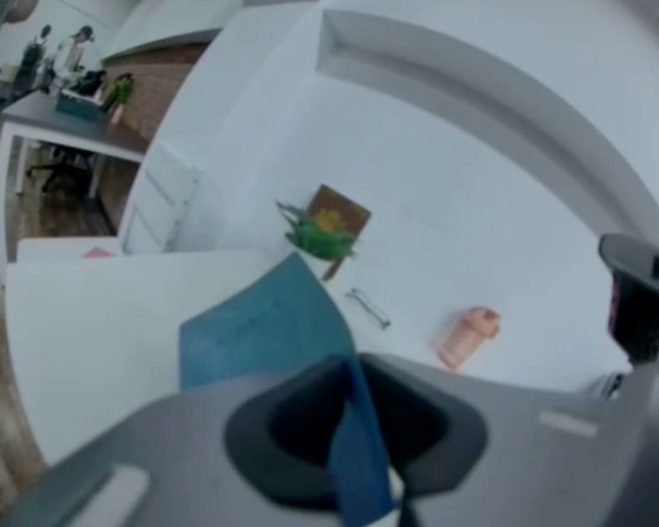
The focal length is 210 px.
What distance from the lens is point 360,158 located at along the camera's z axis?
541mm

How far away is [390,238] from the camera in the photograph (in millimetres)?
536

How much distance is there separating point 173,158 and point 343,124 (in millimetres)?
522

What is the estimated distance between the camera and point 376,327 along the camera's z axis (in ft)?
1.602

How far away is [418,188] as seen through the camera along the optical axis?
501 mm

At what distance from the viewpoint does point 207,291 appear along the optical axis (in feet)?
0.900

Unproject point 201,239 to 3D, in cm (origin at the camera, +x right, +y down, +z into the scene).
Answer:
(-42.0, -7.4, 62.3)

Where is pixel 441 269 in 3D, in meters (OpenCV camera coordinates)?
(0.295, 0.019, 0.502)

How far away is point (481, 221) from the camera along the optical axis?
1.497ft

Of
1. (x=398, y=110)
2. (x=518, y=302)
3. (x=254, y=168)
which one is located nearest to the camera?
(x=518, y=302)

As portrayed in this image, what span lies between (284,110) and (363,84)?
0.267 m

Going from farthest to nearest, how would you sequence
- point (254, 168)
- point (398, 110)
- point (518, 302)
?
point (254, 168), point (398, 110), point (518, 302)

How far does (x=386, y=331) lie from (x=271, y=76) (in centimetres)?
77.4

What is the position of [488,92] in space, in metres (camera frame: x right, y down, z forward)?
(0.445, -0.490, 0.381)

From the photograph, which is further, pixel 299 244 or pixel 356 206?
pixel 356 206

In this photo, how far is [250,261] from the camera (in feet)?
1.416

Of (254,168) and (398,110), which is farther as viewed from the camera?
(254,168)

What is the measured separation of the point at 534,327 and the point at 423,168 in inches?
22.25

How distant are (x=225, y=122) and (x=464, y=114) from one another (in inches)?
26.16

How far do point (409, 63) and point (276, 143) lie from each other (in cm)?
50.8

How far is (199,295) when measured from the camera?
0.258 meters

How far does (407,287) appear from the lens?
0.534 meters

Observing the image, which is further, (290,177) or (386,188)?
(290,177)
